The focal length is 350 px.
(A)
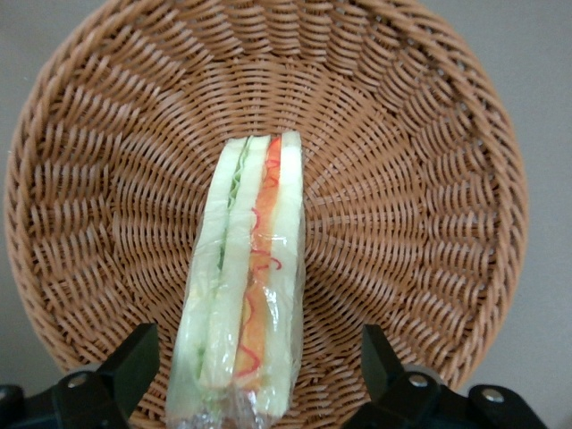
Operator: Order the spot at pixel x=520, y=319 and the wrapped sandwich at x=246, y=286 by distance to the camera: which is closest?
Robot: the wrapped sandwich at x=246, y=286
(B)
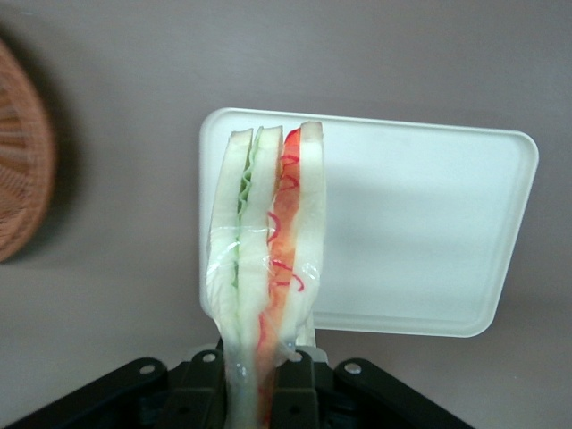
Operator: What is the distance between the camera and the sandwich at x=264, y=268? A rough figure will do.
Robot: approx. 13 centimetres
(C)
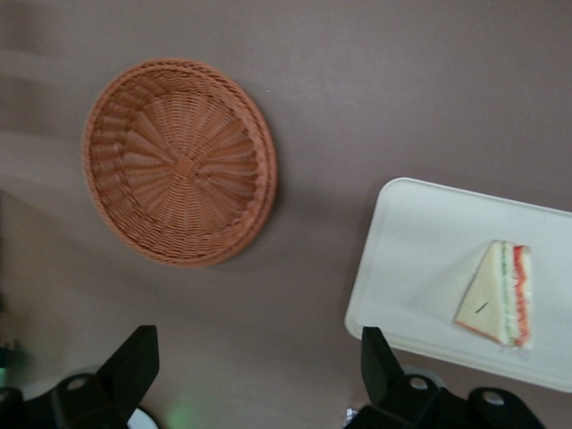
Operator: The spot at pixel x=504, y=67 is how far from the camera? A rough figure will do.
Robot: approx. 44 centimetres
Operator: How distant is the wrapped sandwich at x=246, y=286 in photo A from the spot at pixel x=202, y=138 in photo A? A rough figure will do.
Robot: approx. 12 centimetres
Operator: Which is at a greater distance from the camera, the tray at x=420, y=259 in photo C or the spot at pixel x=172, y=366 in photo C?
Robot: the spot at pixel x=172, y=366 in photo C
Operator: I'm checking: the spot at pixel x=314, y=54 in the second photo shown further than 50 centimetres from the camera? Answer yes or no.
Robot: no
